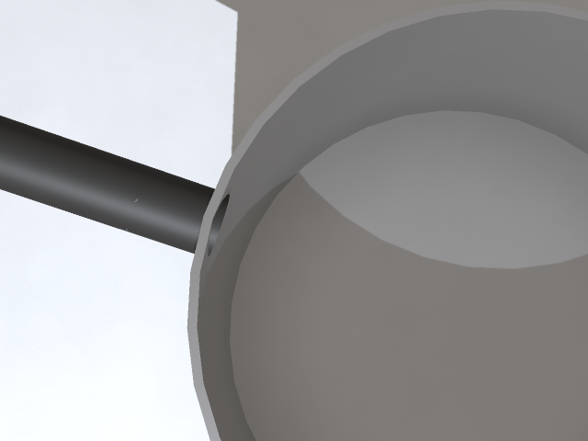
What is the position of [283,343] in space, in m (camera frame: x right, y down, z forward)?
(-0.004, 0.050, 0.420)

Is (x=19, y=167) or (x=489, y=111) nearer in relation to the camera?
(x=19, y=167)

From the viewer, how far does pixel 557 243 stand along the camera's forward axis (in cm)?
42.7

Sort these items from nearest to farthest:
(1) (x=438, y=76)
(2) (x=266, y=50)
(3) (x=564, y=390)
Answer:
(1) (x=438, y=76), (3) (x=564, y=390), (2) (x=266, y=50)

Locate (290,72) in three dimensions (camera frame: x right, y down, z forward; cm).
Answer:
(-0.1, -6.4, 44.3)

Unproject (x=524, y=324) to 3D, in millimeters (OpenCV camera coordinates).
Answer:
(95, 43, 421)

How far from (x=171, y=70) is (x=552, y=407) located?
0.702ft

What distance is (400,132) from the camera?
1.424ft

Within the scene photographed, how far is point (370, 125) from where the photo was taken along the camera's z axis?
0.434m

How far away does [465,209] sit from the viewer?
1.407 feet

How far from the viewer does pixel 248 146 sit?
1.048 ft

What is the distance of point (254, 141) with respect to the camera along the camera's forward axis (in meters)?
0.322

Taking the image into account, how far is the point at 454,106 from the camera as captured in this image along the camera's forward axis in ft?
1.407

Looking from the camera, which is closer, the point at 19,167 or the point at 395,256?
the point at 19,167

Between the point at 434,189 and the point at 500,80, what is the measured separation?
5.8 centimetres

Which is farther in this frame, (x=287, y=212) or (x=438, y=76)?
(x=287, y=212)

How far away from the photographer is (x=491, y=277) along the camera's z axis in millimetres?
424

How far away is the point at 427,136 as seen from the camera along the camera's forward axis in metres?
0.434

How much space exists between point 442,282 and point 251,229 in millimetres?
82

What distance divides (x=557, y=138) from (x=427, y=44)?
0.109m

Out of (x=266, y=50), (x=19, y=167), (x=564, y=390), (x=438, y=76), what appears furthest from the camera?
(x=266, y=50)

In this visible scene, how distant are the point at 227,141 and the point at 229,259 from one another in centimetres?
7.4

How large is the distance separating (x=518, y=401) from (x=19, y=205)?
0.223m
